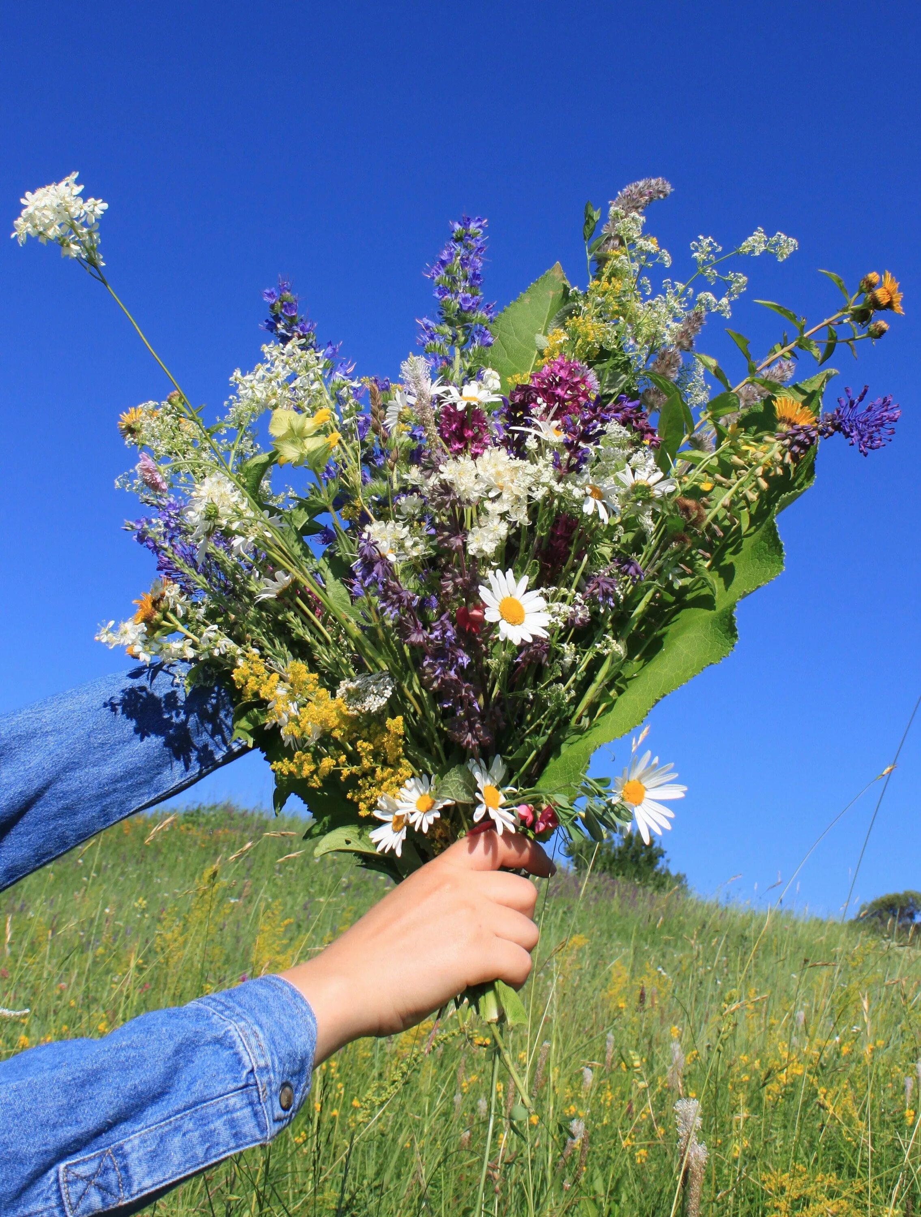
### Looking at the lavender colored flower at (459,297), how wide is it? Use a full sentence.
The real-world width of the lavender colored flower at (459,297) is close to 3 centimeters.

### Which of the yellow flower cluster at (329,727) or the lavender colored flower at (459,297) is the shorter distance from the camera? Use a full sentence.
Between the yellow flower cluster at (329,727) and the lavender colored flower at (459,297), the one more in the foreground is the yellow flower cluster.

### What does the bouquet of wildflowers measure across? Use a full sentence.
The estimated width of the bouquet of wildflowers is 38 centimeters.

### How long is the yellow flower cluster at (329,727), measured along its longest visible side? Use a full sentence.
The overall length of the yellow flower cluster at (329,727) works out to 9 centimeters.

